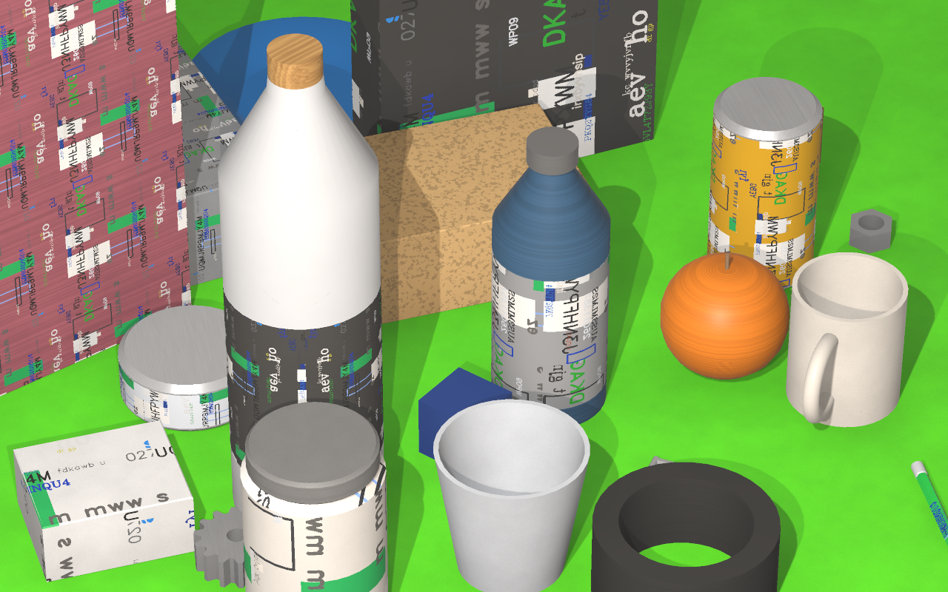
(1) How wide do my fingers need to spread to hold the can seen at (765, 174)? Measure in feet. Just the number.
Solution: 0.2
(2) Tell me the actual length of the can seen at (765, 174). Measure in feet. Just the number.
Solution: 0.4
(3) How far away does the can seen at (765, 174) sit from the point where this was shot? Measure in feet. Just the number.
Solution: 8.1
